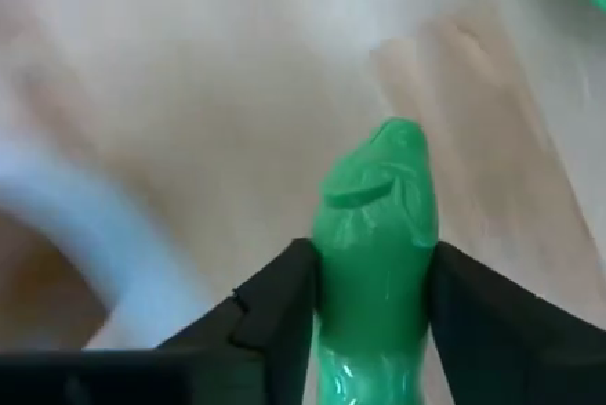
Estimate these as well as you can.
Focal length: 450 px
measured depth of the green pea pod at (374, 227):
10 cm
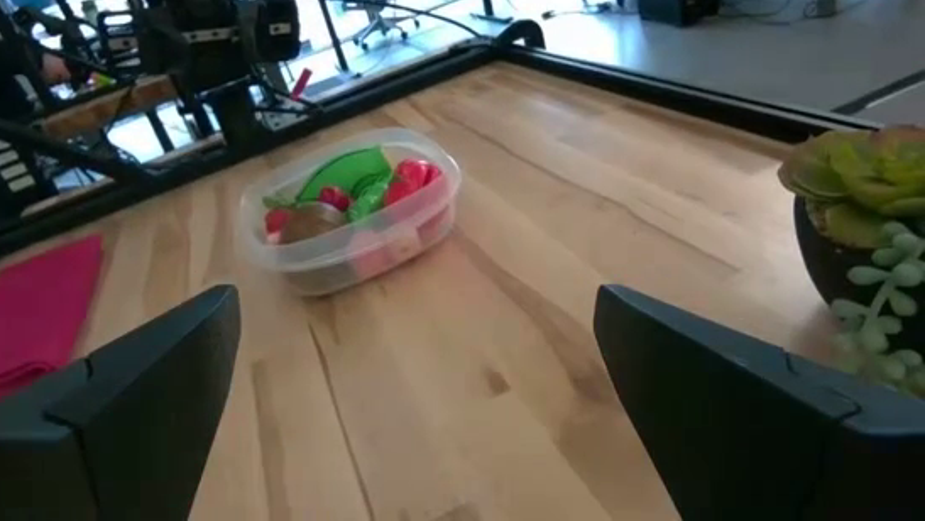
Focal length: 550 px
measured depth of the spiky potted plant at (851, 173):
22 cm
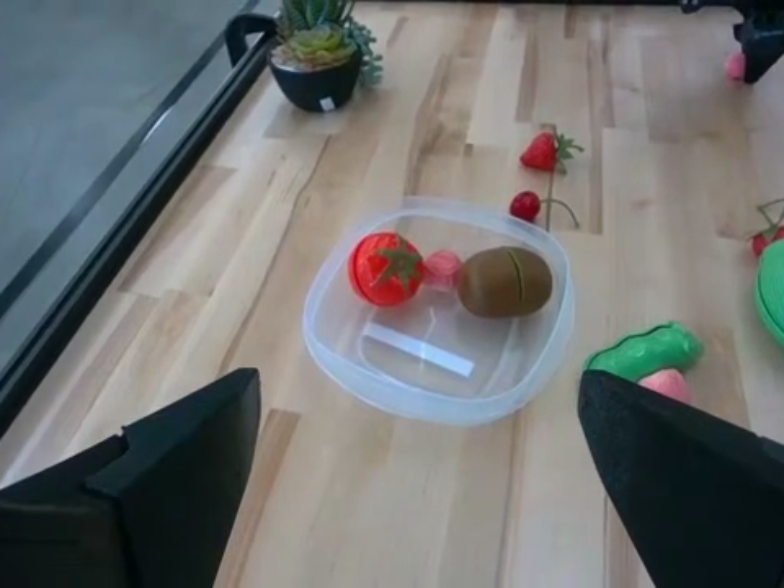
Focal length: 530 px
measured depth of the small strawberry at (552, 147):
49 cm
